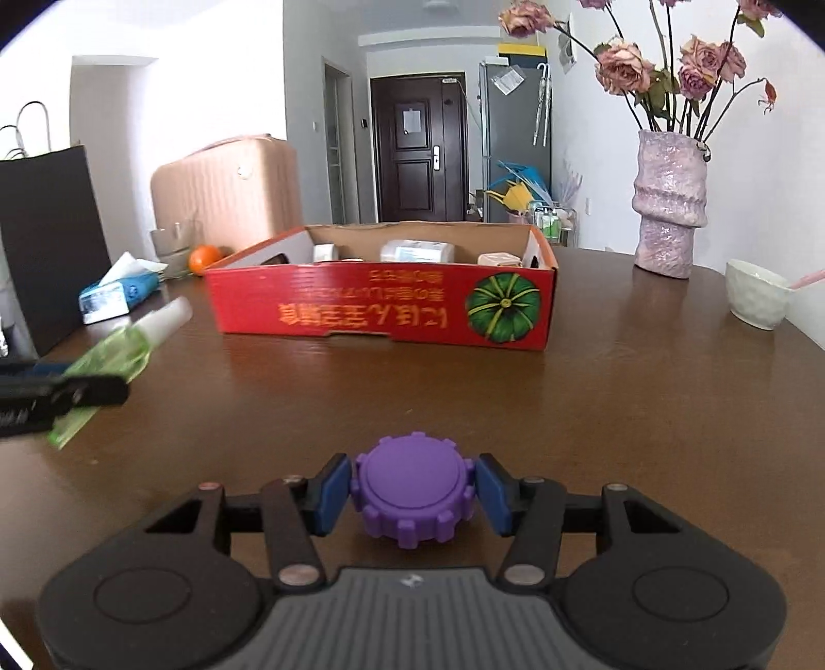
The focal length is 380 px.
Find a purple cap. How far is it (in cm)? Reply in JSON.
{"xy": [411, 497], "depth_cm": 12.6}
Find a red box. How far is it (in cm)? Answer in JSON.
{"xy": [381, 308], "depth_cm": 31.3}
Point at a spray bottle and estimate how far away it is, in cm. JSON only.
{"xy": [116, 355], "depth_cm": 17.0}
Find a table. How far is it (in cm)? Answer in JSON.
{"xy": [644, 361], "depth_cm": 28.6}
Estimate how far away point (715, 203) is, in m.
0.575
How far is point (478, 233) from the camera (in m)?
0.471
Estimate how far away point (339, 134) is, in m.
3.489
